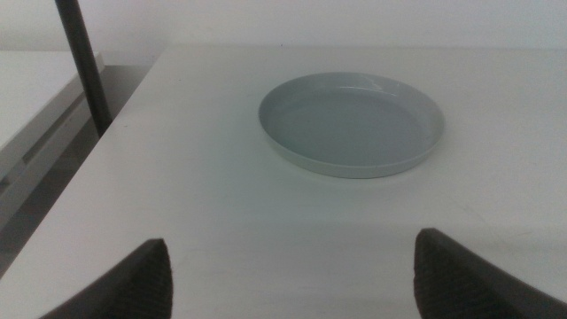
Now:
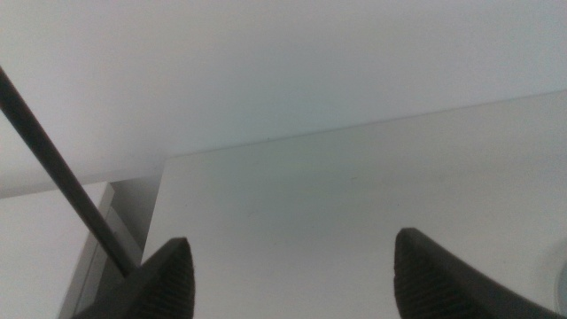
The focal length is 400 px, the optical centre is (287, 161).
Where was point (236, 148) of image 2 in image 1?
[245, 49]
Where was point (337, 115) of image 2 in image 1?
[359, 29]
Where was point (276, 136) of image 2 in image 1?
[290, 43]
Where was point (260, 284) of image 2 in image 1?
[246, 147]
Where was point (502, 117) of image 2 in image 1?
[536, 61]
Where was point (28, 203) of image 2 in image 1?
[9, 60]
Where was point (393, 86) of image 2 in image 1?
[427, 3]
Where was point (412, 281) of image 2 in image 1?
on the gripper
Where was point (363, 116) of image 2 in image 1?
[388, 36]
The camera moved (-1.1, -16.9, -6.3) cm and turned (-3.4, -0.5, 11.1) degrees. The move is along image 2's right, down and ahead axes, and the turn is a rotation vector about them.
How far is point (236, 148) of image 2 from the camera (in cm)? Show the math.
Same point in image 1: (245, 49)
Lens distortion: small
Without the rotation = (245, 49) rotated by (3.4, 0.5, -11.1) degrees = (224, 33)
Parallax in y = 33 - 148 = -115 px
Pixels from centre = 33 - 161 = -128 px
Depth = (focal length · move down - pixels from centre · move ahead) / parallax = (400 · (-16.9) - (-128) · (-6.3)) / (-115) = (-6760 - 806.4) / (-115) = -7566.4 / (-115) = 65.8 cm
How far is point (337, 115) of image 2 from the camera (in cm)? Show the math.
Same point in image 1: (359, 29)
Lens distortion: small
Without the rotation = (359, 29) rotated by (3.4, 0.5, -11.1) degrees = (335, -10)
Parallax in y = -10 - 115 = -125 px
Pixels from centre = -10 - 161 = -171 px
Depth = (focal length · move down - pixels from centre · move ahead) / parallax = (400 · (-16.9) - (-171) · (-6.3)) / (-125) = (-6760 - 1077.3) / (-125) = -7837.3 / (-125) = 62.7 cm
